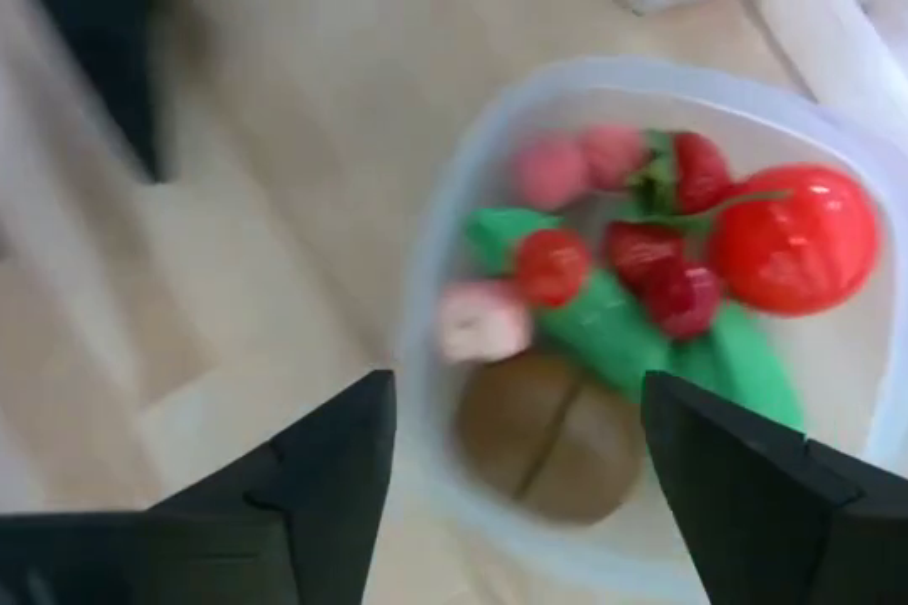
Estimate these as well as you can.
Edge to edge, the red ball @ (796,236) spans 5.2 centimetres.
From where the picture was taken, the red ball @ (796,236) is about 16.4 centimetres away.
